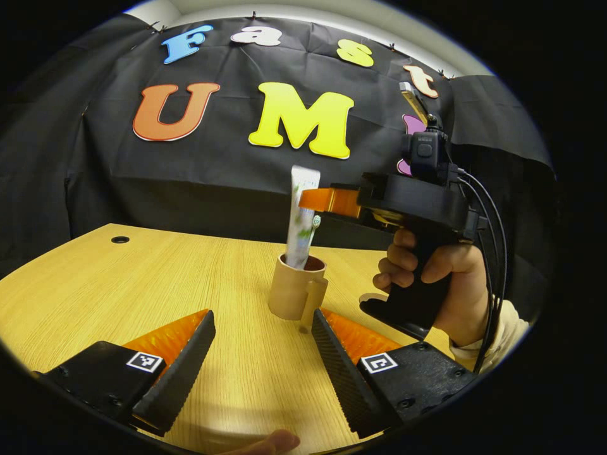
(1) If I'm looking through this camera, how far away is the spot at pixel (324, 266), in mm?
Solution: Approximately 272 mm.
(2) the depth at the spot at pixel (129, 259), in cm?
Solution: Approximately 30.2 cm.
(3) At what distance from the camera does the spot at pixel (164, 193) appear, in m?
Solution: I'd estimate 0.502 m.
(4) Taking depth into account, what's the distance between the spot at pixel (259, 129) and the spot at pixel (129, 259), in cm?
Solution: I get 55.6 cm.
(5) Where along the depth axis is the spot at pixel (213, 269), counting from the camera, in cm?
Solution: Close to 37.4 cm.
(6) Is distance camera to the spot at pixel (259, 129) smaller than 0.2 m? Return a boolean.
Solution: False
